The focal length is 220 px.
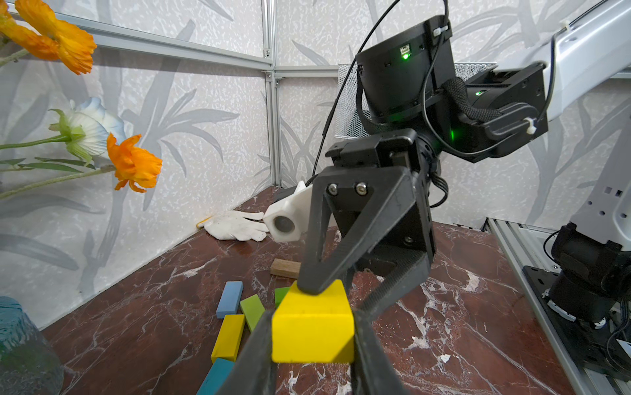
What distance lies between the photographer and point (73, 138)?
274 millimetres

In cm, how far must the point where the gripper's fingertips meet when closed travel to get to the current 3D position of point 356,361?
2.9

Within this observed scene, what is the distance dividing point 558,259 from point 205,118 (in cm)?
76.8

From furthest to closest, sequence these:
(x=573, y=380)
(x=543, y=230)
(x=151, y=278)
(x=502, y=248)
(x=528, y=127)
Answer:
(x=543, y=230), (x=502, y=248), (x=151, y=278), (x=573, y=380), (x=528, y=127)

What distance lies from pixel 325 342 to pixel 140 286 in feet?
1.56

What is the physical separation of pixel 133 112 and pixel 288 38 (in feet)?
1.73

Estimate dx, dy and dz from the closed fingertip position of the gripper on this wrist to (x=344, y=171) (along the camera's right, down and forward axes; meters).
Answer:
(0.020, -0.066, 0.052)

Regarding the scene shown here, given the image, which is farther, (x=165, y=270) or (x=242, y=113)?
(x=242, y=113)

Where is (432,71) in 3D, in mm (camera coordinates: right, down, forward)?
(96, -94, 179)

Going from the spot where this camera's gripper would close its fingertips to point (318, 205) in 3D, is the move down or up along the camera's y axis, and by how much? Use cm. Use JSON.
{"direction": "up", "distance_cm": 4.5}

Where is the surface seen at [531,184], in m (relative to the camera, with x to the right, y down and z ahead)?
(0.583, -0.031, 0.594)

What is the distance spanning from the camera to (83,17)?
1.084ft

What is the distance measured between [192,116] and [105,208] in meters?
0.26

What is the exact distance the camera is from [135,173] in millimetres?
210

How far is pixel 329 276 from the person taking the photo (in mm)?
104

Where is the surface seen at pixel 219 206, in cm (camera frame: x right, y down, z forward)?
(-28.8, 2.9, 66.9)

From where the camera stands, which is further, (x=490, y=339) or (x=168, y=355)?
(x=490, y=339)

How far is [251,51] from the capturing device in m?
0.69

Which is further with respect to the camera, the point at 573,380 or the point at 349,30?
the point at 349,30

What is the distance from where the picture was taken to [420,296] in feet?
1.33

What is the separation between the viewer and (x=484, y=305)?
1.284ft

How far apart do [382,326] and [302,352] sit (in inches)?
12.99

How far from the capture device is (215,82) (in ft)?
1.95

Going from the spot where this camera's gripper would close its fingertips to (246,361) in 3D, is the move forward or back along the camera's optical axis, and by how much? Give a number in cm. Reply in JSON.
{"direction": "back", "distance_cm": 3.1}

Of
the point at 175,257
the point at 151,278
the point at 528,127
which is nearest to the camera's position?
the point at 528,127

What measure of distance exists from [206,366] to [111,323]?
0.18 m

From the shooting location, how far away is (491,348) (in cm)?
32.7
